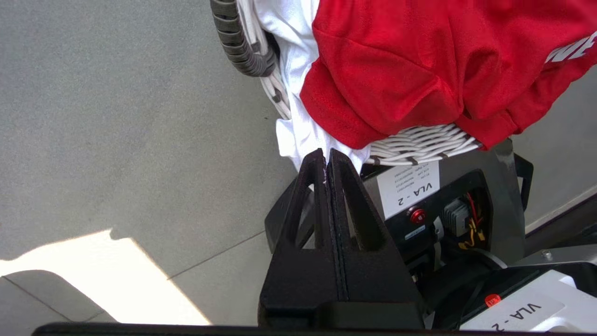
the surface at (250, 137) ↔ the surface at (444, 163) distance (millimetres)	342
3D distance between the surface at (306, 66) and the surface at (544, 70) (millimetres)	249
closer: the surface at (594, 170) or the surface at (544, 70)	surface at (544, 70)
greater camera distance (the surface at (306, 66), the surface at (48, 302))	surface at (48, 302)
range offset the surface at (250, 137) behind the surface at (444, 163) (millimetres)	145
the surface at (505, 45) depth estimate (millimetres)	210
